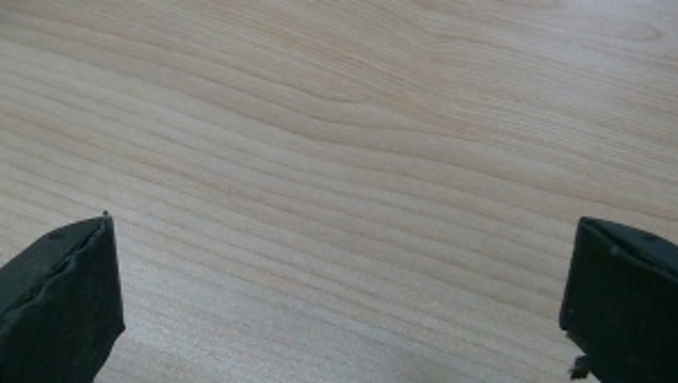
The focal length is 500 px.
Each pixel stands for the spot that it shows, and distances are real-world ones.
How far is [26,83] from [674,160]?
0.757 ft

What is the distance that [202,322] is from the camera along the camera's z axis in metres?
0.13

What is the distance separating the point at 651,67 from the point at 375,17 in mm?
115

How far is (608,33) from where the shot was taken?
224 millimetres

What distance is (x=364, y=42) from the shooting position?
19.9 centimetres

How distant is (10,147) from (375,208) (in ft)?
0.38

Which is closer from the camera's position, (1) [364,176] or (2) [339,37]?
(1) [364,176]

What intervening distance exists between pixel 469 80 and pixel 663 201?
0.08 meters

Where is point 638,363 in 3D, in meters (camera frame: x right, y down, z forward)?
(0.046, 0.026, 0.079)

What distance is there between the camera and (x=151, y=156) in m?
0.15

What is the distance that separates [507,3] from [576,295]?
17.0 centimetres

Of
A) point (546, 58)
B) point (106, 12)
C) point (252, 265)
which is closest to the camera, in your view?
point (252, 265)

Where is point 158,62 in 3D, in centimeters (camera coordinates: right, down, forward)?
(-6.6, -4.7, 17.7)

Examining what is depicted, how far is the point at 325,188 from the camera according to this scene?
0.16 metres

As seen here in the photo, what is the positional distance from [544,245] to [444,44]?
91 millimetres

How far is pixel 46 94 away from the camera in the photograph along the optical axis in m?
0.16

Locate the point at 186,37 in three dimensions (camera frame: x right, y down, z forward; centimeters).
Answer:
(-5.8, -5.9, 18.6)

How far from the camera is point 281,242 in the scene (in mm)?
146

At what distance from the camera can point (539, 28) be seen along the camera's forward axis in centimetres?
22.0

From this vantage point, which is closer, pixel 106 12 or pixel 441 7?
pixel 106 12

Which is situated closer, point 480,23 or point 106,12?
point 106,12

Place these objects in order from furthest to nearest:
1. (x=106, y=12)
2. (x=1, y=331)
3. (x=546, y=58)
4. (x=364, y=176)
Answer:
(x=546, y=58), (x=106, y=12), (x=364, y=176), (x=1, y=331)

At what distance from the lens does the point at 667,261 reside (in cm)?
7.6
